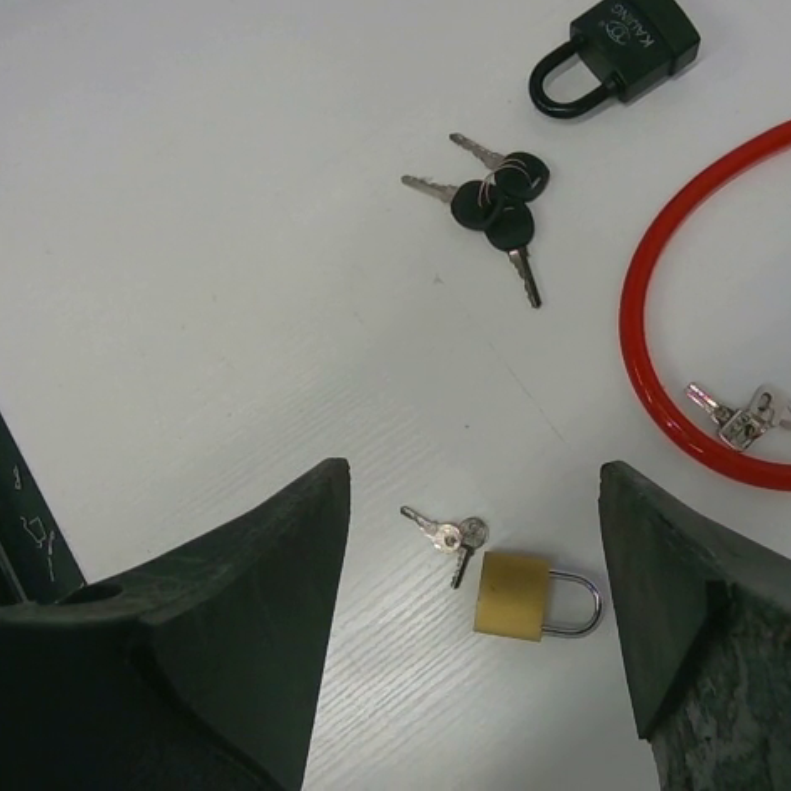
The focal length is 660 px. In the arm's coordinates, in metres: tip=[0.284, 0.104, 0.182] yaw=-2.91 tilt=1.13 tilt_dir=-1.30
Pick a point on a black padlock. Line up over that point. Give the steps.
Black padlock: at (635, 37)
Spot straight below the gripper: (508, 526)
Error right in the image: about 0.073 m
Error up in the image: about 0.251 m
Image right, in the arm's axes = (cos(yaw), sin(yaw)) = (cos(-2.91), sin(-2.91)) = (-0.973, -0.230)
Image up, in the arm's axes = (-sin(yaw), cos(yaw)) = (0.230, -0.973)
Move = error right * image right + error up * image up = 0.073 * (-0.973, -0.230) + 0.251 * (0.230, -0.973) = (-0.013, -0.261) m
New position = tip + move = (0.284, 0.104) + (-0.013, -0.261) = (0.271, -0.157) m
Length of the move = sqrt((-0.013)^2 + (-0.261)^2) = 0.261 m
Lined up before moving (within 0.02 m)? 0.261 >= 0.02, so no
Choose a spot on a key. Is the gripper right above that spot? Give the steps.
Key: at (522, 175)
Spot straight below the gripper: (508, 526)
Error right in the image: about 0.011 m
Error up in the image: about 0.184 m
Image right, in the arm's axes = (cos(yaw), sin(yaw)) = (cos(-2.91), sin(-2.91)) = (-0.973, -0.230)
Image up, in the arm's axes = (-sin(yaw), cos(yaw)) = (0.230, -0.973)
Move = error right * image right + error up * image up = 0.011 * (-0.973, -0.230) + 0.184 * (0.230, -0.973) = (0.032, -0.182) m
New position = tip + move = (0.284, 0.104) + (0.032, -0.182) = (0.316, -0.078) m
Length of the move = sqrt(0.032^2 + (-0.182)^2) = 0.185 m
Lined up (within 0.02 m)? 0.185 >= 0.02, so no
